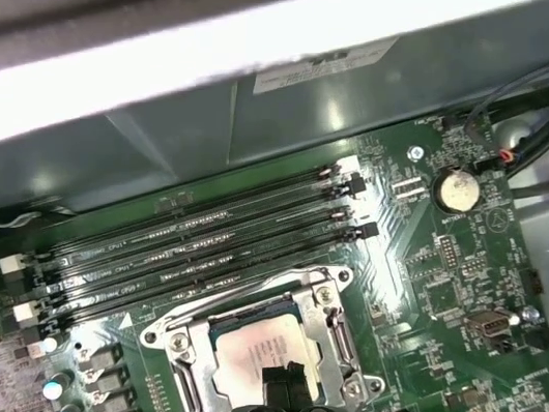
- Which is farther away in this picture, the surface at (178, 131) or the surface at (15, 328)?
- Farther: the surface at (15, 328)
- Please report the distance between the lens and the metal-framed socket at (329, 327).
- Depth: 18.9 cm.
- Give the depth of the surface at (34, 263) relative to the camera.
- Approximately 16.9 cm.
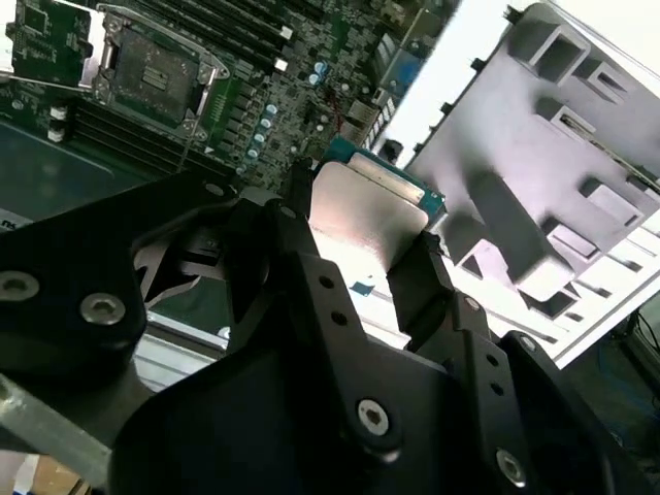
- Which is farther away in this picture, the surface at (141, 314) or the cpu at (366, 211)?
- Farther: the cpu at (366, 211)
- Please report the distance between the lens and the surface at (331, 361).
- Depth: 6.7 cm.
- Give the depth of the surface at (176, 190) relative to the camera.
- Approximately 9.8 cm.
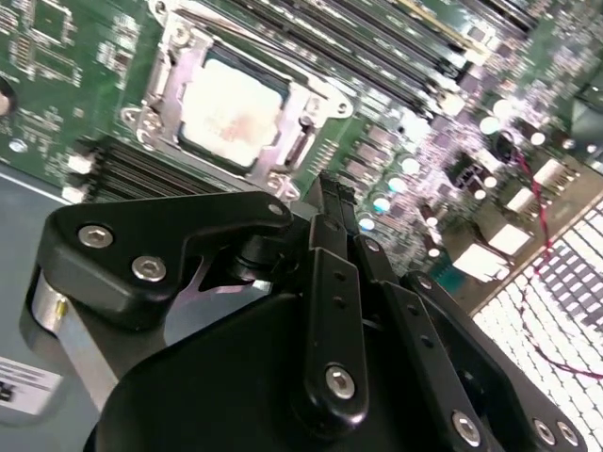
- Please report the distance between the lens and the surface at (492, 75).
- Depth: 17.4 cm.
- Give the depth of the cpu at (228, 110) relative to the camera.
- Approximately 18.1 cm.
